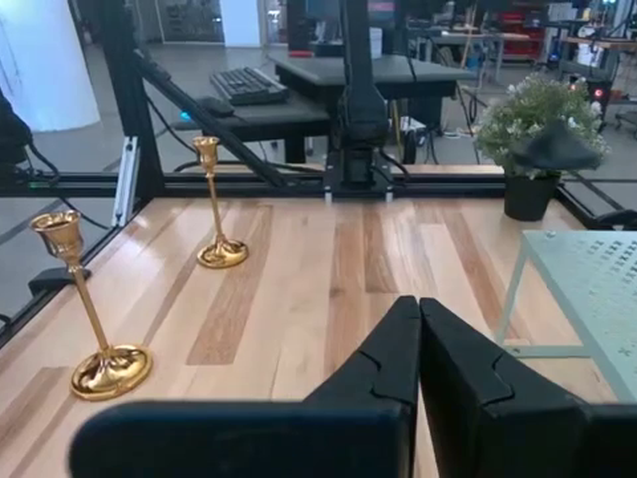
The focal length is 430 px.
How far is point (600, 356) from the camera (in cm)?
24.3
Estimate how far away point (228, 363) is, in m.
0.41
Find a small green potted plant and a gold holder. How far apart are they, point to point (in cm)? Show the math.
Small green potted plant: at (540, 125), depth: about 58.3 cm
Gold holder: at (113, 371), depth: about 38.2 cm
Difference in the image plane: about 53.2 cm
Depth difference = 58.3 - 38.2 = 20.1 cm
Total distance = sqrt(difference in the image plane^2 + depth difference^2) = sqrt(53.2^2 + 20.1^2) = 56.9 cm
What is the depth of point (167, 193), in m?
0.74
